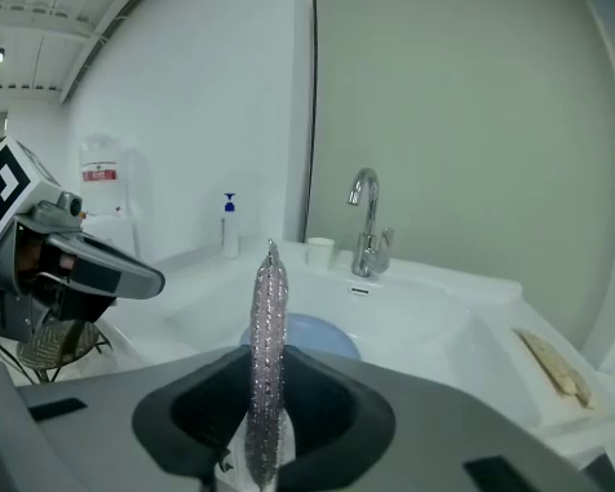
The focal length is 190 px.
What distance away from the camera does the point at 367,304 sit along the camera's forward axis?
472mm

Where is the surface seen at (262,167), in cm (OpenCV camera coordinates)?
(-13.8, -25.7, 59.3)

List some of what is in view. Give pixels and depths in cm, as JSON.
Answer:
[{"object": "silvery scrubber", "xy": [270, 304], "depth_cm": 9.9}]

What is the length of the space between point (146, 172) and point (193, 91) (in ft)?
1.613

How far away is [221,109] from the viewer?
0.582m

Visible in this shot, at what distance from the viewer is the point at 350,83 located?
590mm

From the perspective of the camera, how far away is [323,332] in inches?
17.24

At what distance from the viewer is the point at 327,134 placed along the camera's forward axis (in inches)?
25.88

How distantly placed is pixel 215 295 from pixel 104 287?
0.991ft

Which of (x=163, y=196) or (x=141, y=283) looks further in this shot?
(x=163, y=196)

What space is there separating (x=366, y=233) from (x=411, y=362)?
324mm

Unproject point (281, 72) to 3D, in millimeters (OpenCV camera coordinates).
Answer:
(-61, -552, 499)

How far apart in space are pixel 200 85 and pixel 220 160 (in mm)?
356

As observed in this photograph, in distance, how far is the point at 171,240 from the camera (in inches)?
31.89

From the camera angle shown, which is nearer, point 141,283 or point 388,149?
point 141,283

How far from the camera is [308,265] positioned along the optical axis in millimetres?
543

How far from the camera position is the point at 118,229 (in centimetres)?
78.2

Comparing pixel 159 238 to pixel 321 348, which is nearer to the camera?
pixel 321 348
